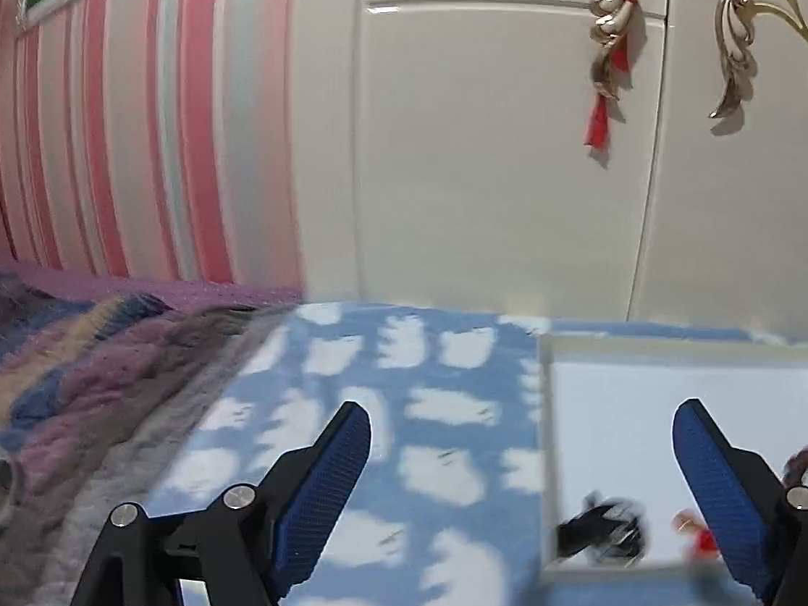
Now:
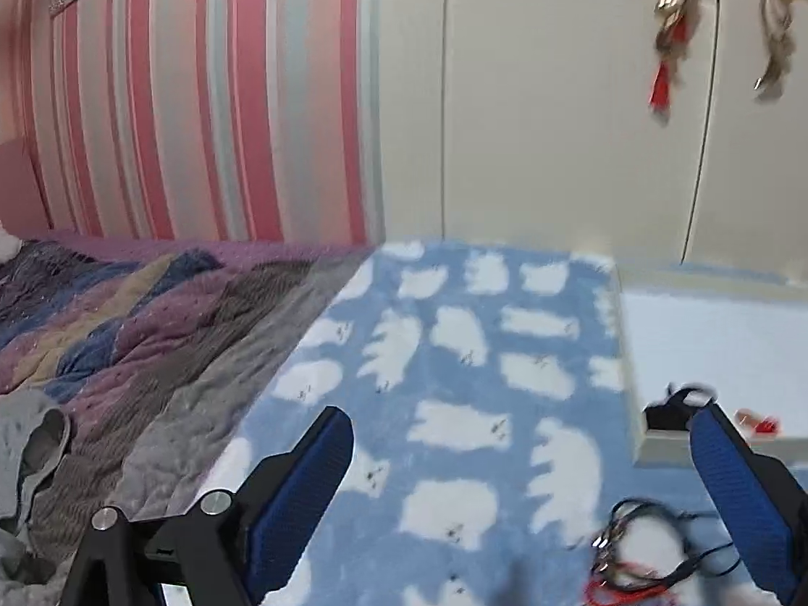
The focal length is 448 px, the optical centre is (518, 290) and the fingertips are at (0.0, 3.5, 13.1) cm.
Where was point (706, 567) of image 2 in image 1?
out of view
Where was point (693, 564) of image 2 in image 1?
out of view
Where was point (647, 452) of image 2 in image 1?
[558, 577]
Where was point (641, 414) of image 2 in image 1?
[555, 530]
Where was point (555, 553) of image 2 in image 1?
out of view
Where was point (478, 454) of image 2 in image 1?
[365, 571]
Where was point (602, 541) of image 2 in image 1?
out of view
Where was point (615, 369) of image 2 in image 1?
[534, 465]
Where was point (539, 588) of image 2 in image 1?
out of view
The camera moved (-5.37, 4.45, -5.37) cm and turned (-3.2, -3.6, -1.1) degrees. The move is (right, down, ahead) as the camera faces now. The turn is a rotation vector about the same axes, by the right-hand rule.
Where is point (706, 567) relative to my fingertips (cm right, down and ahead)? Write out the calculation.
Match in image 1: out of view, so can't triangulate
Depth ≈ 21.5 cm
Right of the camera ≈ 11.4 cm
Down from the camera ≈ 16.7 cm
From the fingertips = (right, down, depth) − fingertips = (11.4, 16.7, 21.5) − (0.0, 3.5, 13.1) = (11.4, 13.2, 8.4) cm
Is that point where the fingertips would close? no
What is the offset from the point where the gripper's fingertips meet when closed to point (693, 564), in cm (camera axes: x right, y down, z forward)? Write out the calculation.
Match in image 1: out of view, so can't triangulate
Depth ≈ 20.5 cm
Right of the camera ≈ 9.9 cm
Down from the camera ≈ 15.5 cm
From the fingertips = (right, down, depth) − fingertips = (9.9, 15.5, 20.5) − (0.0, 3.5, 13.1) = (9.9, 12.0, 7.4) cm
Is that point where the fingertips would close? no
